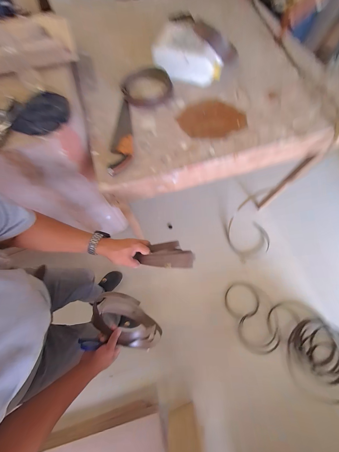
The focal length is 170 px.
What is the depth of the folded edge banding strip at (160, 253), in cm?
48.0
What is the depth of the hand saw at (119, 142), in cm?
60.7
